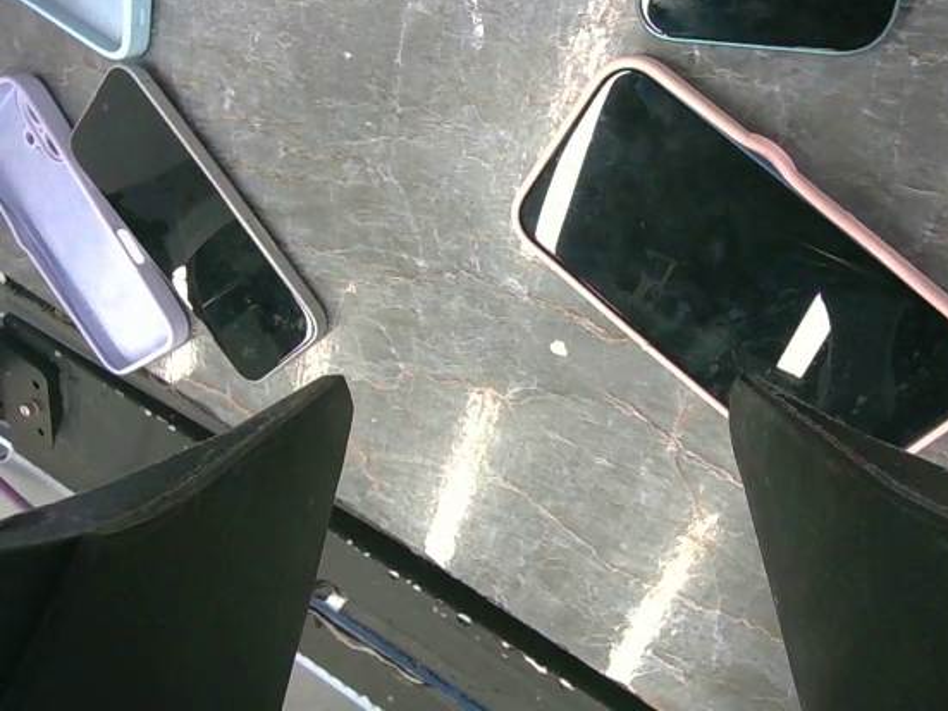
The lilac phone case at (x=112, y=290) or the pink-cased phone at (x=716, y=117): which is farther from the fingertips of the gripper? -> lilac phone case
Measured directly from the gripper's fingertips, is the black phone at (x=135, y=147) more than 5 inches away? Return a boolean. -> True
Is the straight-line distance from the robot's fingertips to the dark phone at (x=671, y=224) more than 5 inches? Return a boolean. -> False
